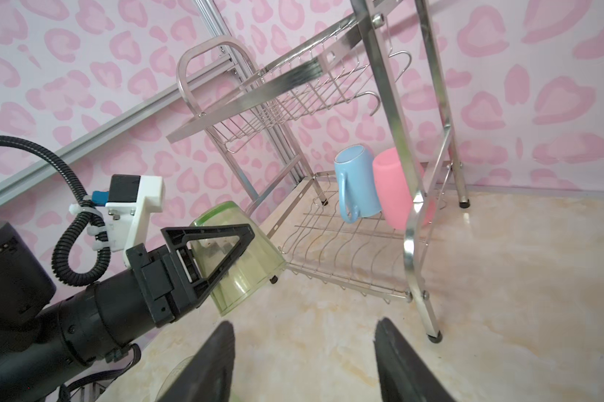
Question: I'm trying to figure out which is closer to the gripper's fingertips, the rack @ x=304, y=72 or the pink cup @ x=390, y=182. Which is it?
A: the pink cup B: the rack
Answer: B

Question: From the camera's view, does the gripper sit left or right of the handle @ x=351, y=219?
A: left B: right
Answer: A

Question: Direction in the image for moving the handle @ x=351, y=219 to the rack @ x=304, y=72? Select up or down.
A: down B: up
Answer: B

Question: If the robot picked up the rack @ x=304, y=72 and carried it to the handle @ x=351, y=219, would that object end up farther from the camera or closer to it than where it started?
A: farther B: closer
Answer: A

